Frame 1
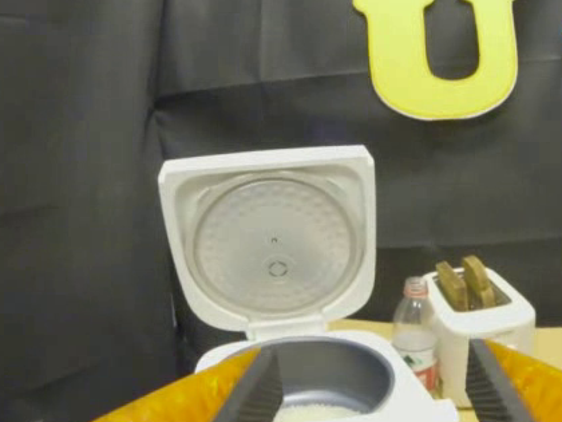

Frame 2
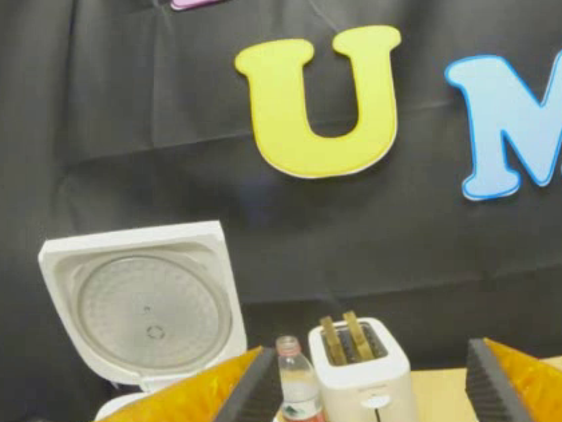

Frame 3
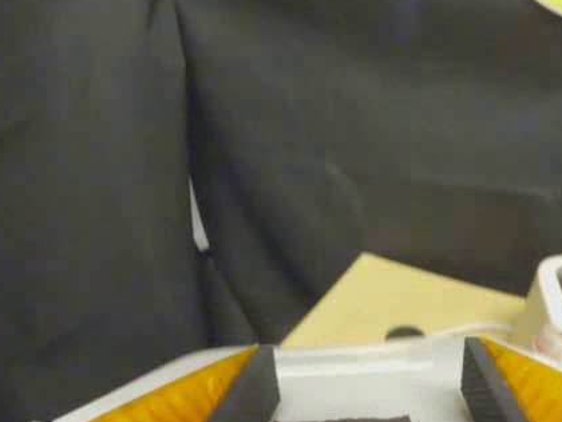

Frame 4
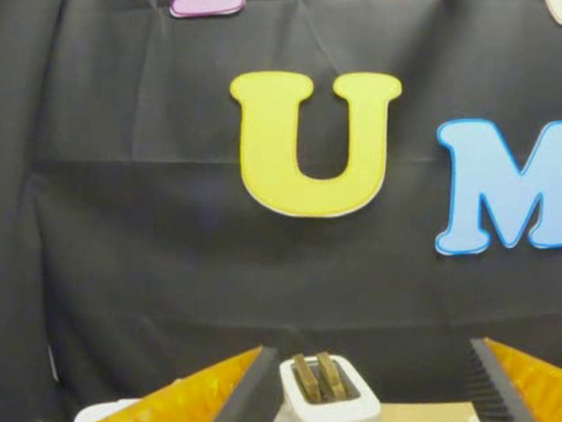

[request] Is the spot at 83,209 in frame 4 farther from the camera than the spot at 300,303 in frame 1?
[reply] yes
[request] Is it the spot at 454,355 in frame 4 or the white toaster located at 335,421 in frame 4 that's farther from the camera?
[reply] the spot at 454,355 in frame 4
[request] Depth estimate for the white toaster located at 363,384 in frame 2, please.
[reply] roughly 550 mm
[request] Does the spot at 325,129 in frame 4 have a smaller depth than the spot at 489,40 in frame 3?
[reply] no
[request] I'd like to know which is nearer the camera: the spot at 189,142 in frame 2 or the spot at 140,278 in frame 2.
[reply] the spot at 140,278 in frame 2
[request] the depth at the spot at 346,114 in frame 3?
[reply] roughly 529 mm
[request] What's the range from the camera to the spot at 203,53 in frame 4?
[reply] roughly 817 mm
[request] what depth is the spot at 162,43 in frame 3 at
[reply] roughly 596 mm
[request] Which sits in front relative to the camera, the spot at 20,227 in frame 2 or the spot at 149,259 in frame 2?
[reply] the spot at 149,259 in frame 2
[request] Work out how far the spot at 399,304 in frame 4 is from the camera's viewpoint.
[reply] roughly 789 mm
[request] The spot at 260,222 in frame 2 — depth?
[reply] roughly 941 mm
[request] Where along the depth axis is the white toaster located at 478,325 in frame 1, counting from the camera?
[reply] roughly 517 mm
